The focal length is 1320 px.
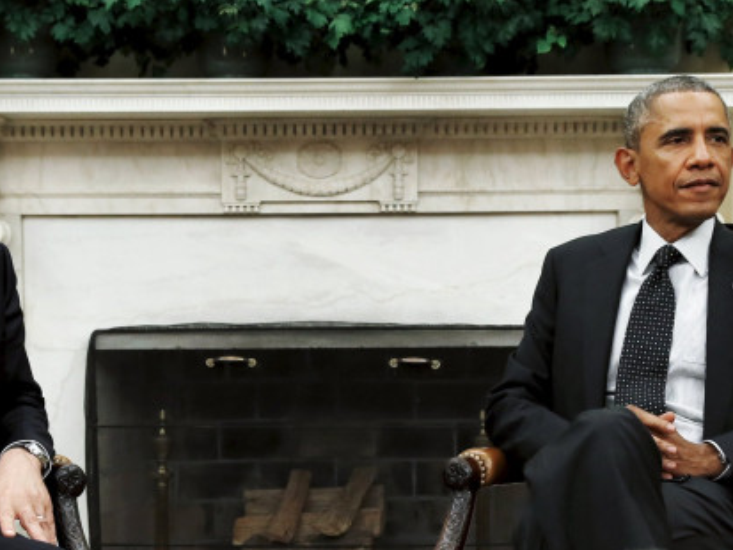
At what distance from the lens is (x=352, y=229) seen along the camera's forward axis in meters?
3.75

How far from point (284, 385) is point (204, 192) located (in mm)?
605

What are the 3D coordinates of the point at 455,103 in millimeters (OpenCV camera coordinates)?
(233, -453, 3525)

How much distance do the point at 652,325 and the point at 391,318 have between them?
1427mm

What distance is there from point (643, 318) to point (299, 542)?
1.61 m

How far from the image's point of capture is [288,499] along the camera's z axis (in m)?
3.74

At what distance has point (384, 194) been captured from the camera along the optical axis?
3.72 metres

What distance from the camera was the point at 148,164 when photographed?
12.1 feet

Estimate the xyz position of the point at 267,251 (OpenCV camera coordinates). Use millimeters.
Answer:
(-283, -68, 3750)

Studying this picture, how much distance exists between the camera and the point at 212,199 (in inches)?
146

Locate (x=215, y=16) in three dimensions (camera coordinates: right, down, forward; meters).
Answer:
(-0.39, -0.67, 3.44)

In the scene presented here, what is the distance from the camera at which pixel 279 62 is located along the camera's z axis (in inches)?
145

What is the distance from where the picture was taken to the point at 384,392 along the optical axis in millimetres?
3829

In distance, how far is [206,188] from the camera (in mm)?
3701

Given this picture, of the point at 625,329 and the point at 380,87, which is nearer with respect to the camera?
the point at 625,329

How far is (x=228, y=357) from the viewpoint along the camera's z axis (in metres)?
3.57

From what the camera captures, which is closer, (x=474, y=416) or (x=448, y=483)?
(x=448, y=483)

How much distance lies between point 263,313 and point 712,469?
178 centimetres

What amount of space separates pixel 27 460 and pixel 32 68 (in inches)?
67.4

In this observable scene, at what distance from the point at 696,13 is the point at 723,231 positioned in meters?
1.18

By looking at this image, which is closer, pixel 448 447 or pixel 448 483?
pixel 448 483
